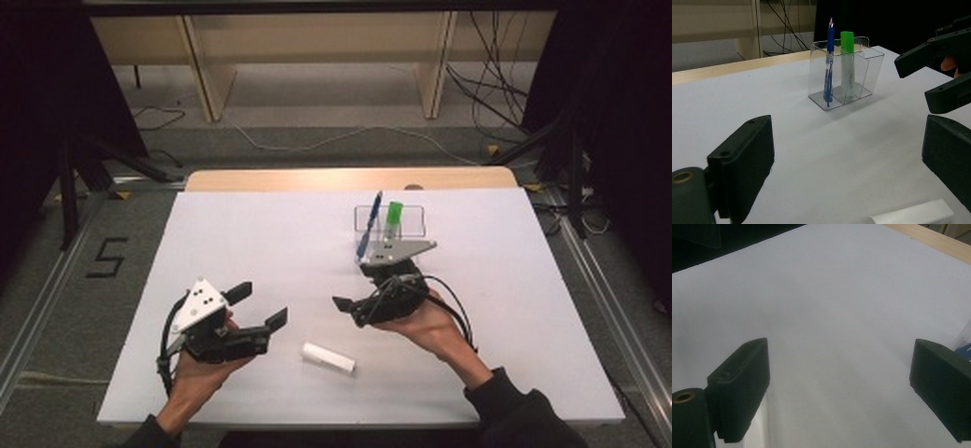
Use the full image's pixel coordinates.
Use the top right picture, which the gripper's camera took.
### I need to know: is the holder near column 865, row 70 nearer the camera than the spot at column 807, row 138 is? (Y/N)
N

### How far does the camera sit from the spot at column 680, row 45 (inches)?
86.5 inches

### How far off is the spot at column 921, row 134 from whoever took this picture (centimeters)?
32.5 centimeters

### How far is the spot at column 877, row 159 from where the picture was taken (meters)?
0.274 meters

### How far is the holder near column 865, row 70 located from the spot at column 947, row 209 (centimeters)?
23.6 centimeters

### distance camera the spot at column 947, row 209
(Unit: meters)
0.200 meters

